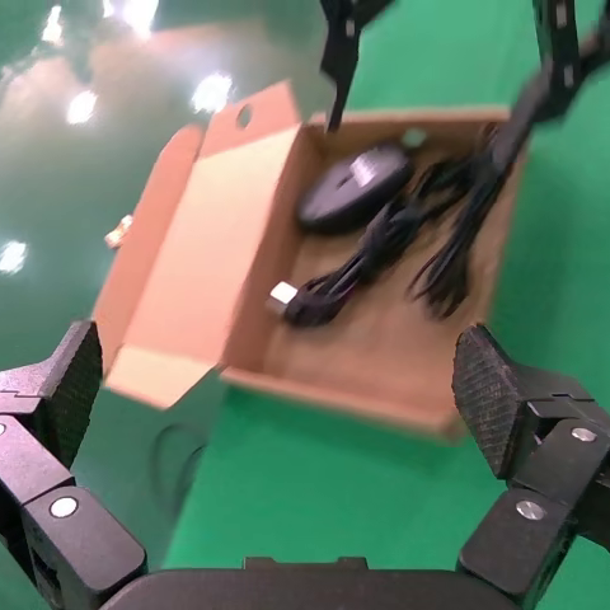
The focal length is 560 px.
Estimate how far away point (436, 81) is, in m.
0.493
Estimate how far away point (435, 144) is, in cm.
45.3
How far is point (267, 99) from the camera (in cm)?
53.4
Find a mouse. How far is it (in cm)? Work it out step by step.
Location: (351, 186)
Edges: (312, 231), (400, 143)
Size in pixels = √((400 − 312)² + (231 − 143)²) = 124 px
Physical size ≈ 10.2 cm
Depth = focal length × physical size ÷ size in pixels = 560 × 10.2 ÷ 124 = 46.1 cm
